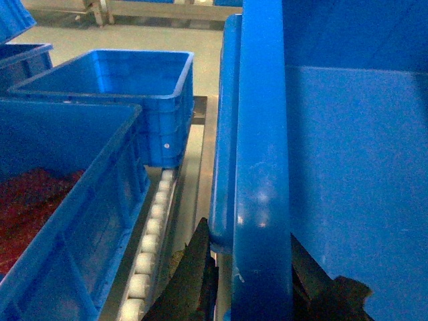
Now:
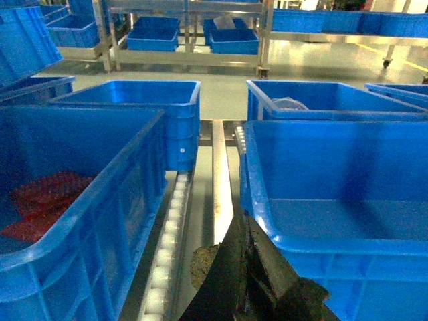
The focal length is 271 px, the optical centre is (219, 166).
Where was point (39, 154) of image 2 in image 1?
[5, 152]
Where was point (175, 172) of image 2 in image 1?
[159, 168]
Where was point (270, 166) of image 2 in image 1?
hidden
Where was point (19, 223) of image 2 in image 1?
out of view
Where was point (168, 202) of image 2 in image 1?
[149, 209]
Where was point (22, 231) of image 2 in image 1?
out of view
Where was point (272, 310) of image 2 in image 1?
on the gripper
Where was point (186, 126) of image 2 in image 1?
[170, 120]
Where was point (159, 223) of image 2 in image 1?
[137, 236]
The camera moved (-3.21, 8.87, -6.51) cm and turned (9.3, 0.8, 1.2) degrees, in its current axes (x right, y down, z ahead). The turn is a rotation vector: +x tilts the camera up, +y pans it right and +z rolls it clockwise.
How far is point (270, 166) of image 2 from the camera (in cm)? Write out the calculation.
In image 1: hidden, so can't triangulate
Estimated depth ≈ 52.8 cm
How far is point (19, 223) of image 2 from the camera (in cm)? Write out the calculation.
In image 1: out of view, so can't triangulate
Estimated depth ≈ 45.3 cm
